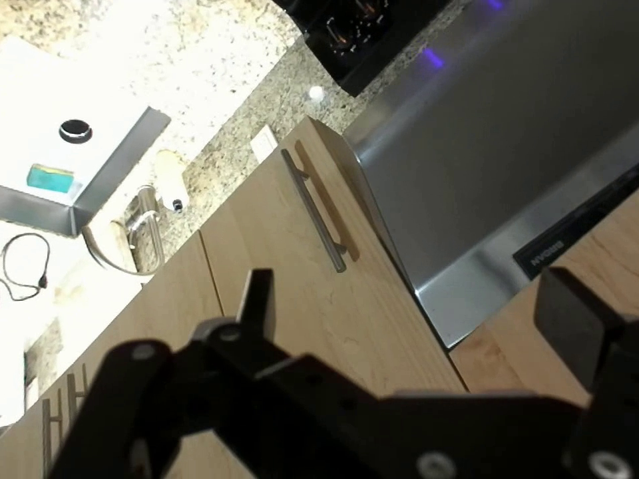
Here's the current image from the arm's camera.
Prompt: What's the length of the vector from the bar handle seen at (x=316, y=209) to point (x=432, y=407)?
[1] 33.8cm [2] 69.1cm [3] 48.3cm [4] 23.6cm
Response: [3]

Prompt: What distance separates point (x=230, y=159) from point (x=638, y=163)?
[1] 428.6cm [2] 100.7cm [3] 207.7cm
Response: [2]

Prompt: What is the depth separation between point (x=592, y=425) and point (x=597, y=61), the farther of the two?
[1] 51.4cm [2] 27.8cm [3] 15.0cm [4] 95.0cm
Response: [2]

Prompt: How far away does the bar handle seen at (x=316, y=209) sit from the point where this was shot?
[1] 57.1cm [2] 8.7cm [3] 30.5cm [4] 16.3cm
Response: [1]

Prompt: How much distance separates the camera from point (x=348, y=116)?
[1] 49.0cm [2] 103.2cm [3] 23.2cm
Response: [2]

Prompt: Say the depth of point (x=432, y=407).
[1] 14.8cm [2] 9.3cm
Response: [2]

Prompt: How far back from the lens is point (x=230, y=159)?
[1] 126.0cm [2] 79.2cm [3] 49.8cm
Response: [1]

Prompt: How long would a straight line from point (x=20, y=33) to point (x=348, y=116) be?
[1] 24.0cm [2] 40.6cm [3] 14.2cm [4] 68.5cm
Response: [4]

